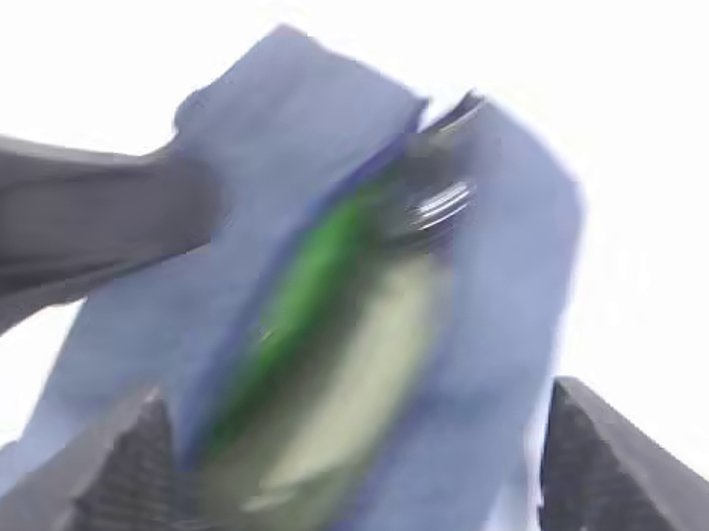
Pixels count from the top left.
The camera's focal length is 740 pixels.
* **deeper of the spot at pixel (641, 480) and the spot at pixel (606, 381):** spot at pixel (606, 381)
* **measured distance the spot at pixel (132, 518) to the spot at pixel (121, 489) (metres):** 0.007
* **closer: the spot at pixel (132, 518) or the spot at pixel (138, 20):** spot at pixel (132, 518)
